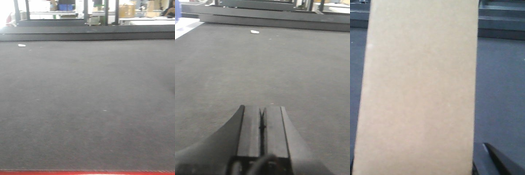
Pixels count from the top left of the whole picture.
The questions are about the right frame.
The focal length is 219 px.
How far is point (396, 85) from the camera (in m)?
0.09
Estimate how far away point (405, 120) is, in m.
0.09
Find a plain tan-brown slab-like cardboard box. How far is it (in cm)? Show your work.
Position in the image: (417, 110)
Endpoints: (360, 103), (474, 108)
Size in the image = √((474 − 360)² + (108 − 103)²) = 114 px
Actual size ≈ 4.7 cm
Distance from the camera = focal length × actual size ÷ size in the image = 219 × 4.7 ÷ 114 = 9.0 cm
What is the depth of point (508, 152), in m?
0.47
